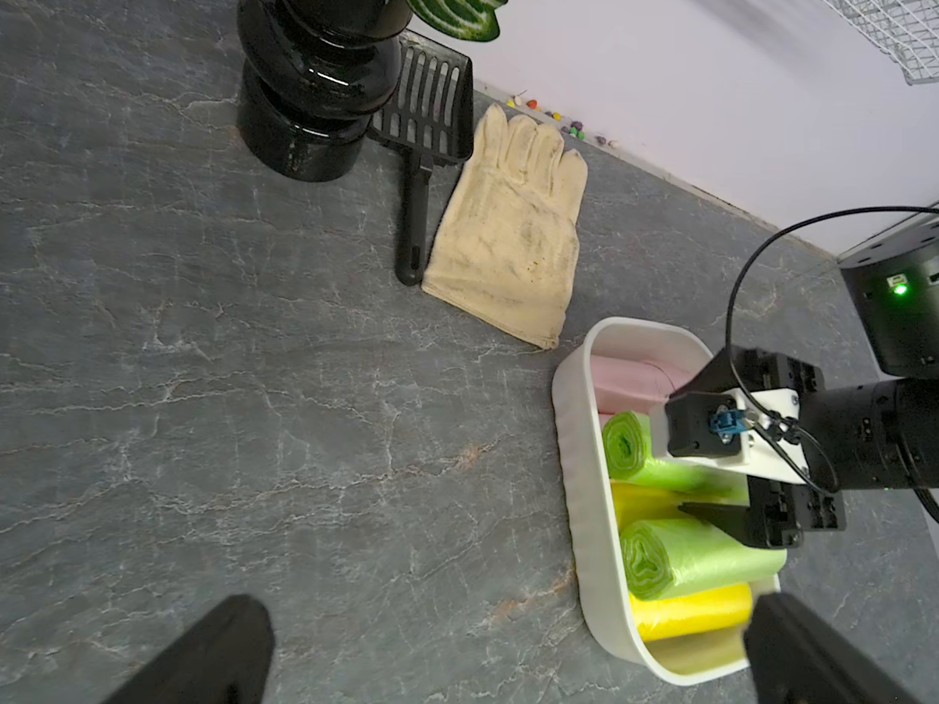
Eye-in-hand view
Question: Is the green roll at pixel <633, 447> less than 40 centimetres from where the fingers end? True or false?
Answer: true

